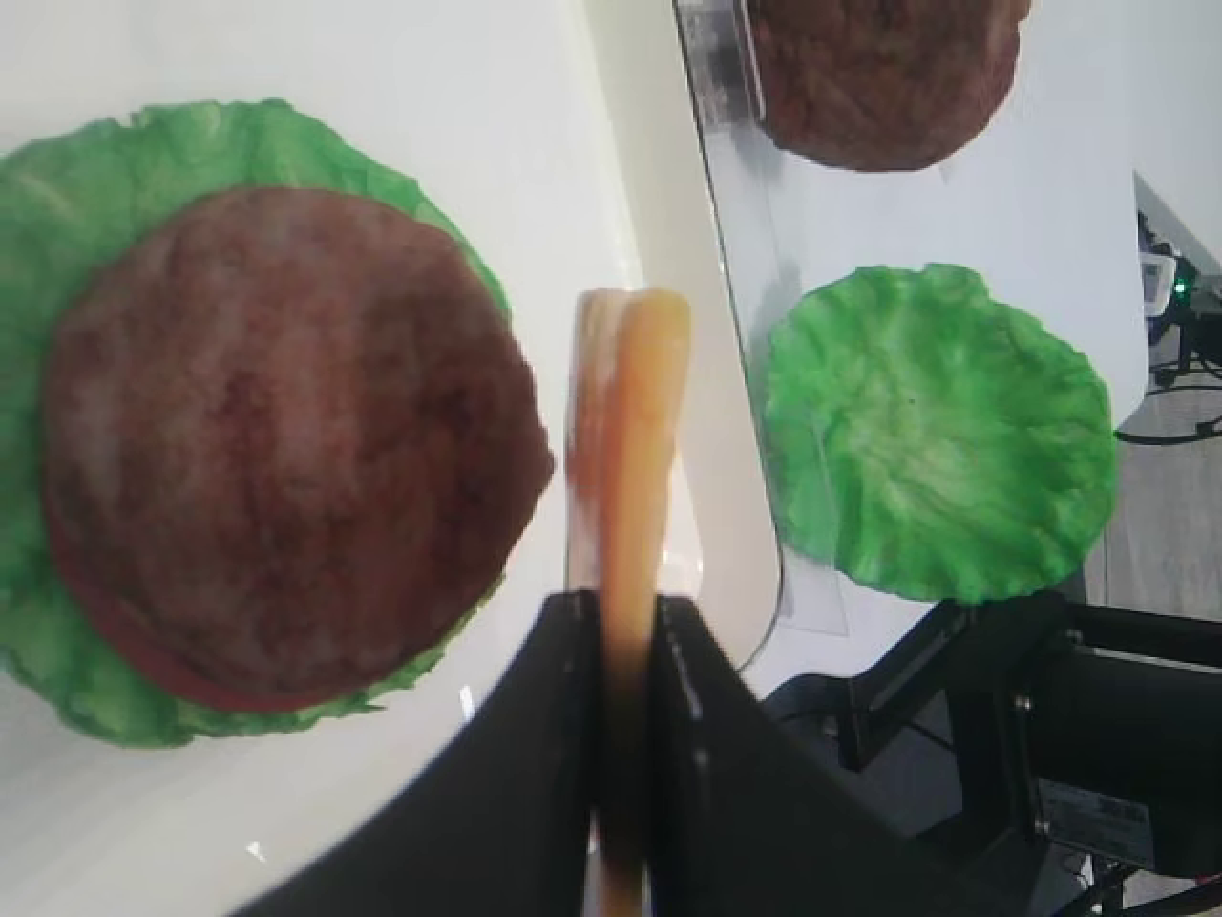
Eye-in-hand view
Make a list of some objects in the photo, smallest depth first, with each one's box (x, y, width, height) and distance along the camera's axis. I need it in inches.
- green lettuce leaf: [0, 101, 508, 648], 6.0 in
- brown meat patty: [44, 187, 510, 524], 6.1 in
- white tray: [0, 0, 779, 917], 10.0 in
- brown meat patty: [748, 0, 283, 172], 10.7 in
- green lettuce leaf: [762, 266, 355, 336], 11.8 in
- white tray: [680, 0, 468, 695], 18.9 in

